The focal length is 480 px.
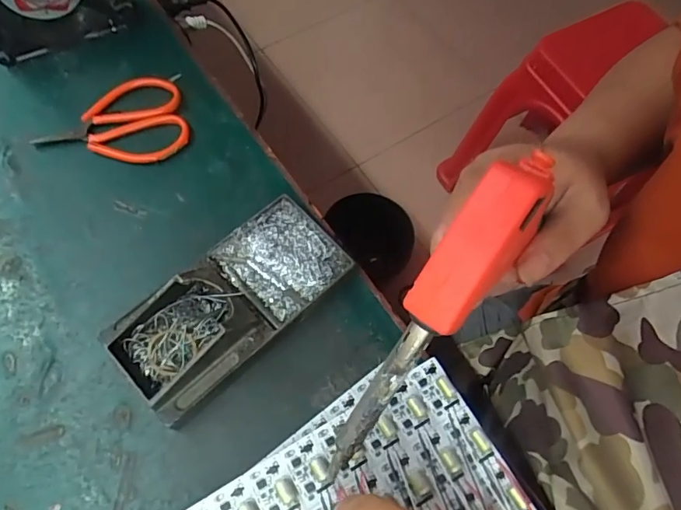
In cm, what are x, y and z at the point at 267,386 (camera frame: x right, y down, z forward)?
(-4.7, 8.6, 31.2)

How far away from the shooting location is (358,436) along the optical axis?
243mm

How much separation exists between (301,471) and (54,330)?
7.50 inches

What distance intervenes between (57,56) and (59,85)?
30mm

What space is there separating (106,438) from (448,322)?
0.737 feet

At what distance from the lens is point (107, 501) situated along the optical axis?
284 millimetres

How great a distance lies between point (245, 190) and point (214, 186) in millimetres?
25

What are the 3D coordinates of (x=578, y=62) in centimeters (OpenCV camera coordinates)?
(47.8, -38.6, 96.0)

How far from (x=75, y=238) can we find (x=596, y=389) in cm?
36.7

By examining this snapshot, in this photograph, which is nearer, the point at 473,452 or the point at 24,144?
the point at 473,452

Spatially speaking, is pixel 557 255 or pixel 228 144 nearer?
pixel 557 255

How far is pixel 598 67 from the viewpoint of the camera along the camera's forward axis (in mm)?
975

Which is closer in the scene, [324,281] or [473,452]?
[473,452]

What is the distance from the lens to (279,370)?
31.7cm

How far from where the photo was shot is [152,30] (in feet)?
1.42

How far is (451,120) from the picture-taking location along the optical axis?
1414 millimetres

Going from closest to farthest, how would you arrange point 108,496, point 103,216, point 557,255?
point 557,255 → point 108,496 → point 103,216

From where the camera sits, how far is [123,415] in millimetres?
302

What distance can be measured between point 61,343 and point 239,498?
0.521 feet

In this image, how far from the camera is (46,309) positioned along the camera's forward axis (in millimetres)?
327

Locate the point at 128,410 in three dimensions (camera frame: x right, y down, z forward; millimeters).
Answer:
(-134, 99, 304)

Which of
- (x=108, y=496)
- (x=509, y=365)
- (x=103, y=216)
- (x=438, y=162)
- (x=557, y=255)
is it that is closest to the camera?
(x=557, y=255)

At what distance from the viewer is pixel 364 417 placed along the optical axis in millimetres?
241
